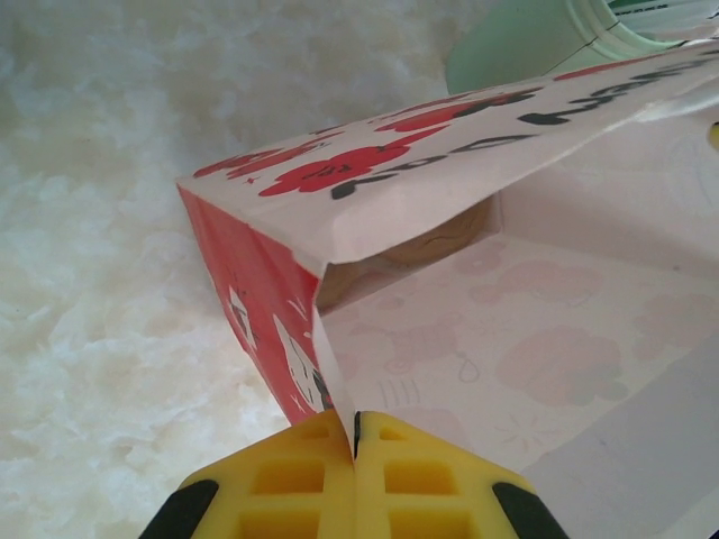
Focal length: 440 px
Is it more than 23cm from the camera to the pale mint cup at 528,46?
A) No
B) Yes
B
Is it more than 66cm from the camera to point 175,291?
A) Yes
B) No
B
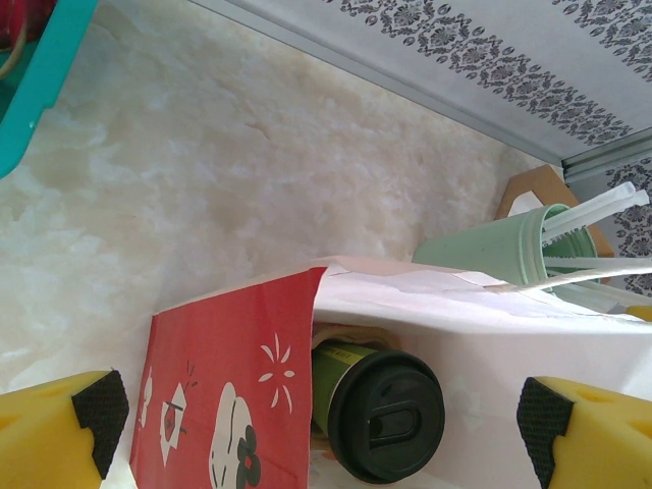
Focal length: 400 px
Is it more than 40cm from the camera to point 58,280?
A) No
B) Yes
A
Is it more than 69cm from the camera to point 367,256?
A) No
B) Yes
A
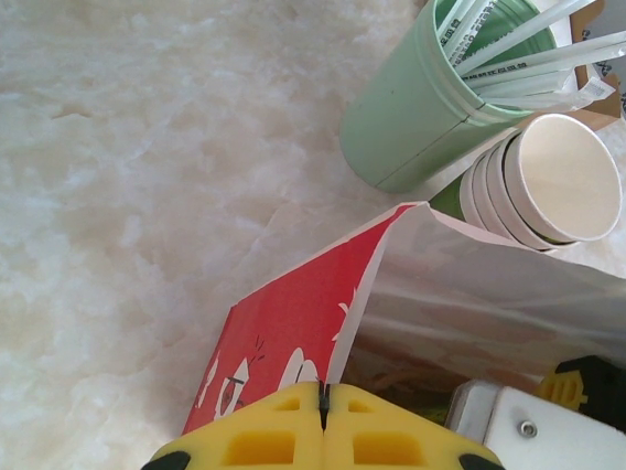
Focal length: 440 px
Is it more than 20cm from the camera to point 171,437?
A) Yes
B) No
A
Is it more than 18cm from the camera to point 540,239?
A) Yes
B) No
A
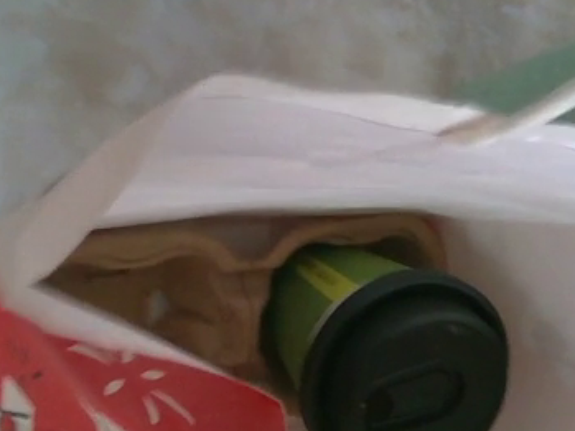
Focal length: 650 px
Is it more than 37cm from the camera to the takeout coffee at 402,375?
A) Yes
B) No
B
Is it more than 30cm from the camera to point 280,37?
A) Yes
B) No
A
